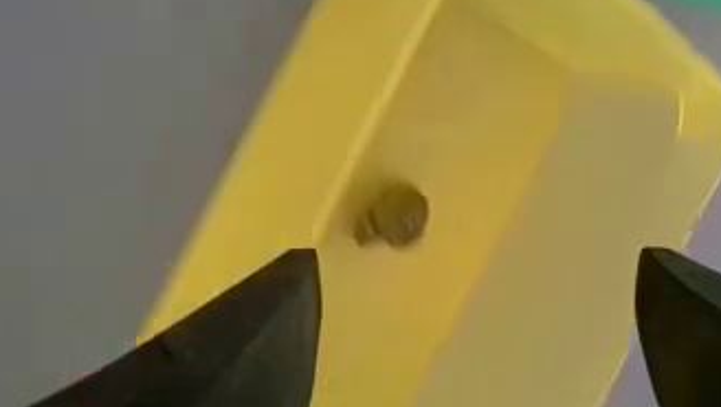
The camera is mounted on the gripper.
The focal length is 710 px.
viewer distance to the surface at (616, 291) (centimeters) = 23
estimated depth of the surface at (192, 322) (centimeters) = 8
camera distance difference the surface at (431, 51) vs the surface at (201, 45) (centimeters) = 3
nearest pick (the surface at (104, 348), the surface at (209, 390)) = surface at (209, 390)
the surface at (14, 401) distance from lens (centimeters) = 20
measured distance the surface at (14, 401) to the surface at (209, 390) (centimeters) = 16
